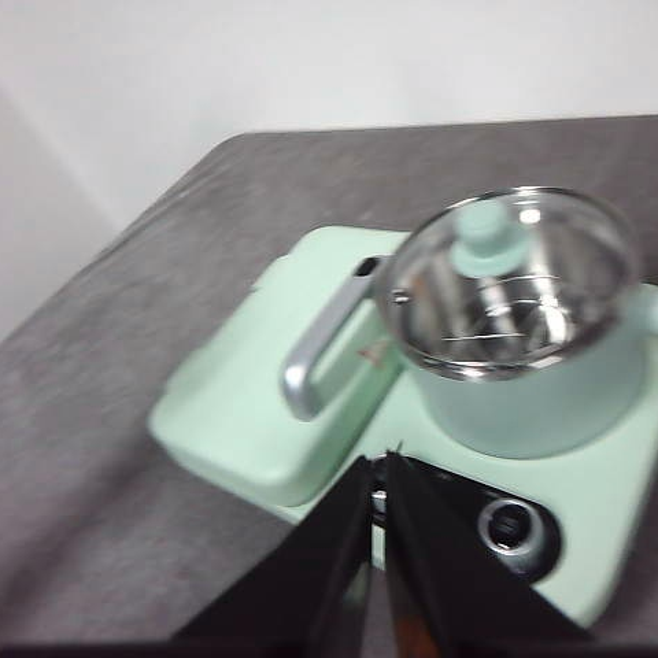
Query: tcp to the steamer seen at (529, 377) along the approach axis, how far
Result: 19.2 cm
Query: how far sideways is the steamer seen at (529, 377) from the tool tip
Result: Right by 8.1 cm
